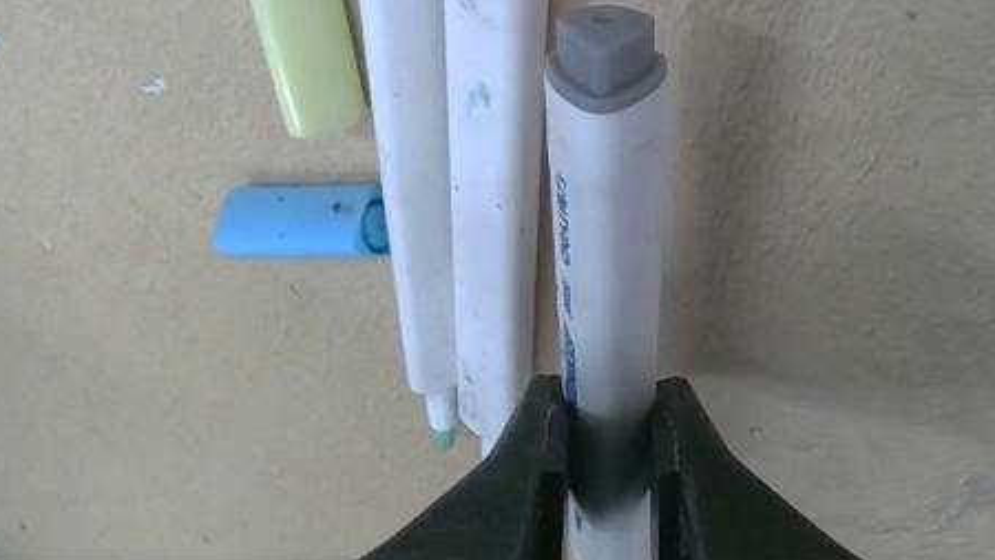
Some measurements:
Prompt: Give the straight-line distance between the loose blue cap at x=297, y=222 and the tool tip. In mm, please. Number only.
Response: 59

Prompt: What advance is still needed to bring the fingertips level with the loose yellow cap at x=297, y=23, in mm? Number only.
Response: 28

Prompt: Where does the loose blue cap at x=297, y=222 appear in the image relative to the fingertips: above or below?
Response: above

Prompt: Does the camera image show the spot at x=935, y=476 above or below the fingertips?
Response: below

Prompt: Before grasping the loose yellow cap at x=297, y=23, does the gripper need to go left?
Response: yes

